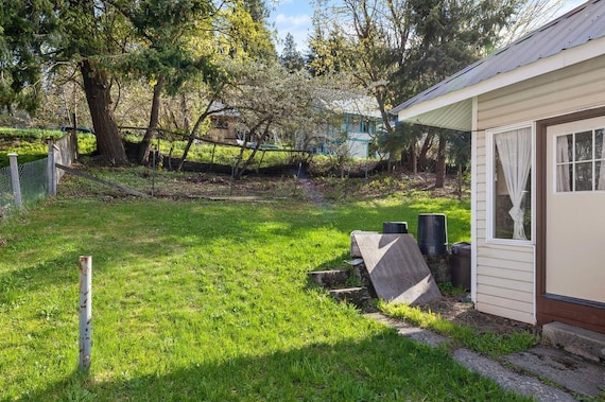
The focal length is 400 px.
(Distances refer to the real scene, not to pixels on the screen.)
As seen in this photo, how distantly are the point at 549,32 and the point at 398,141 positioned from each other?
28.6ft

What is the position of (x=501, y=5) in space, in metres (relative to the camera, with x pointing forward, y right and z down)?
(12.71, 6.19, -6.08)

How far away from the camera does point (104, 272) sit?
15.1ft

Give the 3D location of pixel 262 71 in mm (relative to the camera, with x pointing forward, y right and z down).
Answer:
(12916, -1292, -4173)

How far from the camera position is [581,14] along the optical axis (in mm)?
4025

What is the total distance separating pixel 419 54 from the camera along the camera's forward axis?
12.9 m

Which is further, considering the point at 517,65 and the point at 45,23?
the point at 45,23

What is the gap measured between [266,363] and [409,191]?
38.5 ft

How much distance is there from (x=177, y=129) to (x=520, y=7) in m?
14.8

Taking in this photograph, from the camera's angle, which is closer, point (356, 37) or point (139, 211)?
point (139, 211)

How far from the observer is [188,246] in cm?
583

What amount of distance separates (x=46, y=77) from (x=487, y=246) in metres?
10.3

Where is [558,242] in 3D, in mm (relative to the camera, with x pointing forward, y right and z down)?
(3829, 2415, 392)

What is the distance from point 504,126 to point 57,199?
28.5 feet

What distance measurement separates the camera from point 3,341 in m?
3.07

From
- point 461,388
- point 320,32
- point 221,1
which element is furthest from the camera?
point 320,32

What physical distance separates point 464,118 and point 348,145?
404 inches

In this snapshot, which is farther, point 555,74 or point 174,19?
point 174,19

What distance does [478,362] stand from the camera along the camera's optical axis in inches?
123

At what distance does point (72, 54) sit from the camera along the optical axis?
9338 mm

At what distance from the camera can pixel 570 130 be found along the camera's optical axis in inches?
148

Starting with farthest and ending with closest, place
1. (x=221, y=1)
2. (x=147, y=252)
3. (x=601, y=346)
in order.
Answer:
(x=221, y=1), (x=147, y=252), (x=601, y=346)

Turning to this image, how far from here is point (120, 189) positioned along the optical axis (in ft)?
32.5
